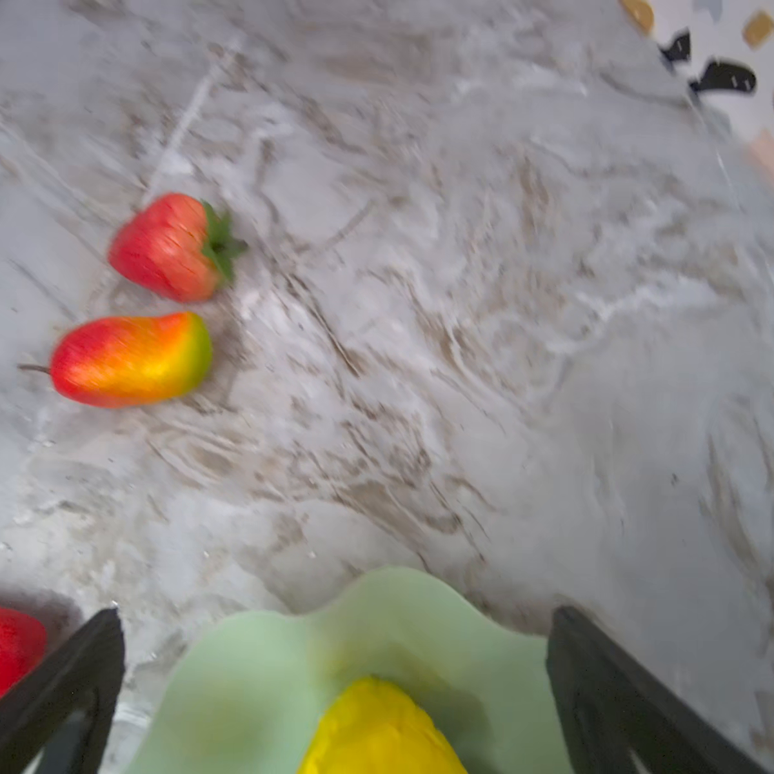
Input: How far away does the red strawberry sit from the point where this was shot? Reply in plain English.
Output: Relative to the camera, the red strawberry sits at a depth of 0.231 metres.
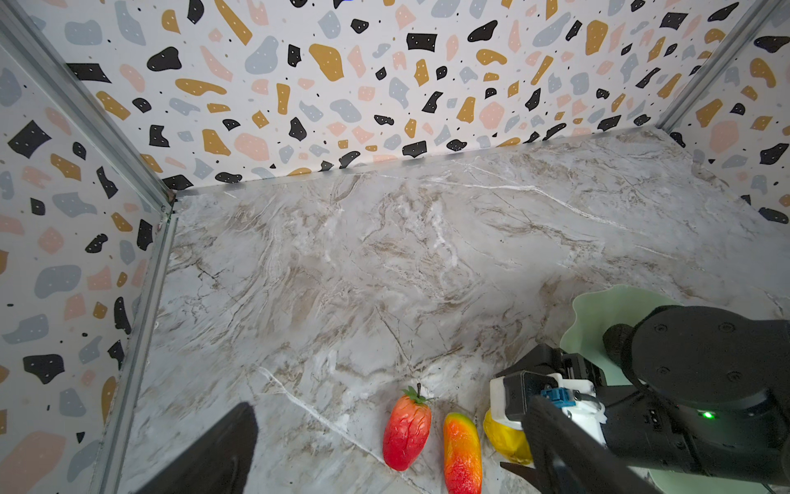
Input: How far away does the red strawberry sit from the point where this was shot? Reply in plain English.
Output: Relative to the camera, the red strawberry sits at a depth of 0.306 metres.
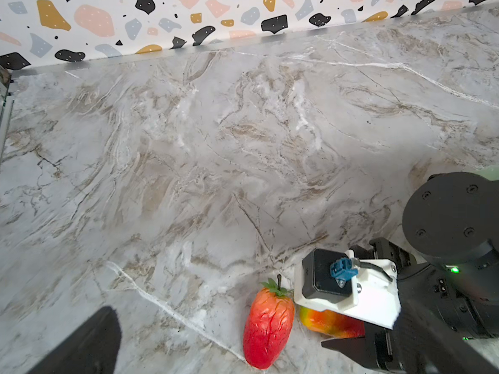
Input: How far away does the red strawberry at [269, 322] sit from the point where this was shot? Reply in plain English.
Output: Relative to the camera, the red strawberry at [269, 322] sits at a depth of 0.292 metres.
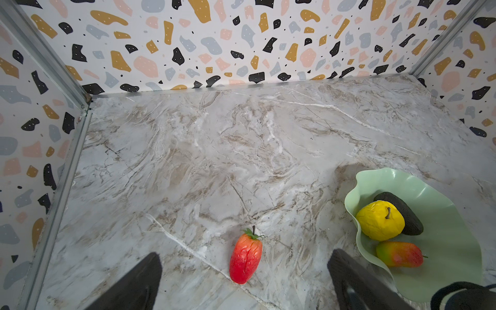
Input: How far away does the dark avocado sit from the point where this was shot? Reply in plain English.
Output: Relative to the camera, the dark avocado sits at a depth of 0.330 metres.
